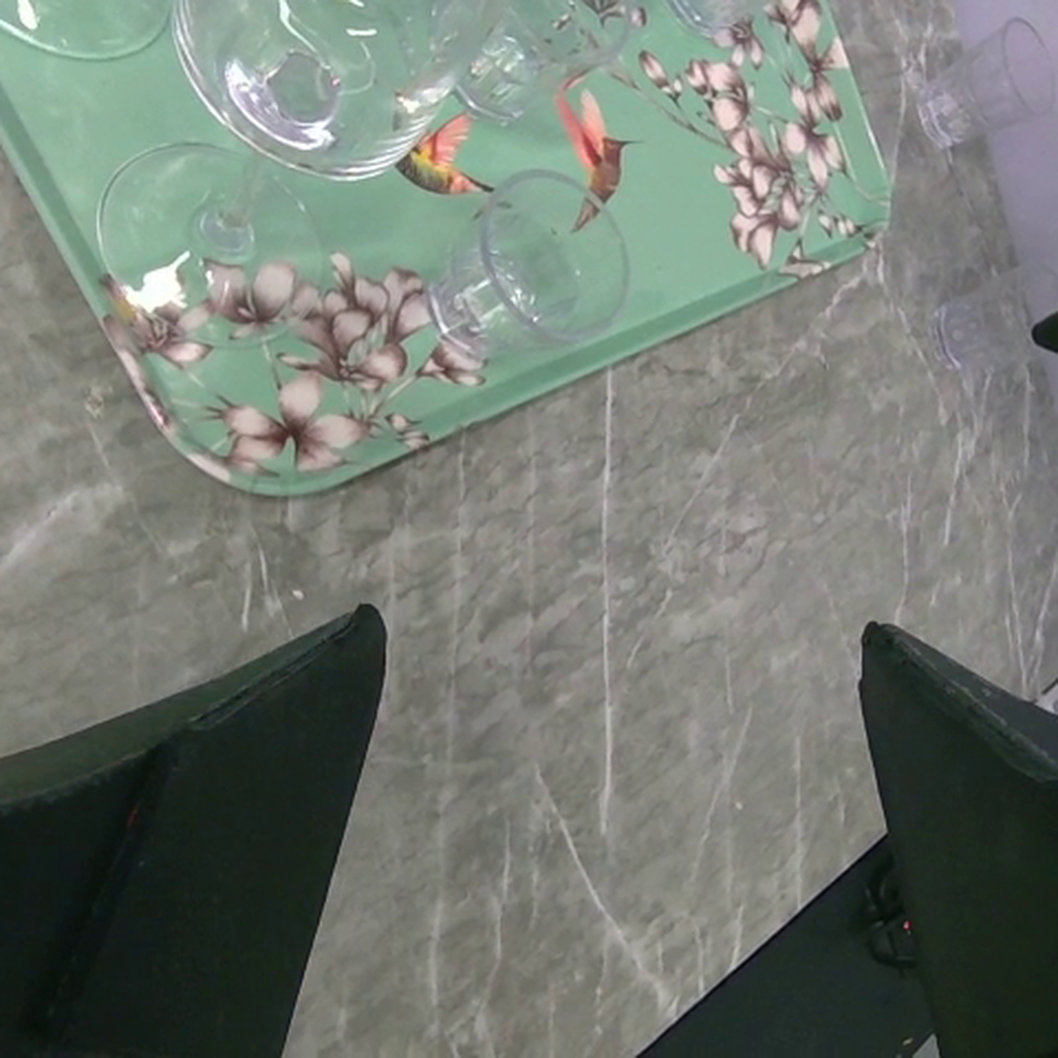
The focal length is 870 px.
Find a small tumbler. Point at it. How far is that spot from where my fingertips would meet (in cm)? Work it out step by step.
Where the fingertips would meet: at (619, 637), depth ≈ 14.9 cm
Small tumbler: at (997, 87), depth ≈ 56.6 cm
Ahead = object depth − fingertip depth = 56.6 − 14.9 = 41.7 cm
Right of the fingertips ≈ 23.4 cm
Down from the fingertips ≈ -31.4 cm
Total distance = √(ahead² + right² + down²) = √(41.7² + 23.4² + (-31.4)²) = 57.2 cm
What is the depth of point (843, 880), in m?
0.487
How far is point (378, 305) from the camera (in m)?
0.348
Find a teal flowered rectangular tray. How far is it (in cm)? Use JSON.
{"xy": [752, 188], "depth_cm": 48.6}
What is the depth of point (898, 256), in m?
0.572
